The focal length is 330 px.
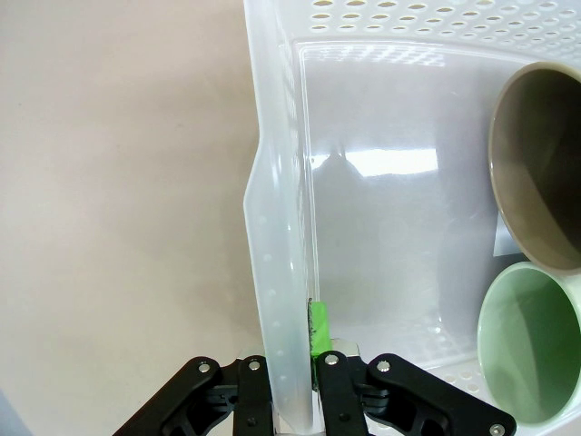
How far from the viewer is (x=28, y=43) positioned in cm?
12.6

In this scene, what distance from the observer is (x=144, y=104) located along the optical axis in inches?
5.82

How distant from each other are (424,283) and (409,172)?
66 mm

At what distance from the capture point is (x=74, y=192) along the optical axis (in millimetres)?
153

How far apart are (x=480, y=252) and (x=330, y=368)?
0.440ft

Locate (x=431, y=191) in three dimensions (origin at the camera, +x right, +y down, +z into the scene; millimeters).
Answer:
(79, -18, 163)

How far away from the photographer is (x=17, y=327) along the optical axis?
0.557 feet

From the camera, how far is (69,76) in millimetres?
138

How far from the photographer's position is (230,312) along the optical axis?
7.09 inches

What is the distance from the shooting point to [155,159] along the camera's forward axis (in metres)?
0.15

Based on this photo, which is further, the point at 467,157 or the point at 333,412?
the point at 467,157

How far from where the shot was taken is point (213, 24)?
13.9 cm

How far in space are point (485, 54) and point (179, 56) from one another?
16.5cm

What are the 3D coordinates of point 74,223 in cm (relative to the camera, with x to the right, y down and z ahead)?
(-11.5, -0.1, 15.7)

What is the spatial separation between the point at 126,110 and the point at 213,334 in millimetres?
133

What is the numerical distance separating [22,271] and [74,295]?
0.04 metres

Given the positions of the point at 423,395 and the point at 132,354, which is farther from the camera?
the point at 132,354

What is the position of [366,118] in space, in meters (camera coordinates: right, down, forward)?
(0.041, -0.052, 0.153)

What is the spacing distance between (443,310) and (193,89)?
19.0cm

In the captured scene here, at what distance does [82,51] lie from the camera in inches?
5.30

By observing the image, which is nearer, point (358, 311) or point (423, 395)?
point (423, 395)
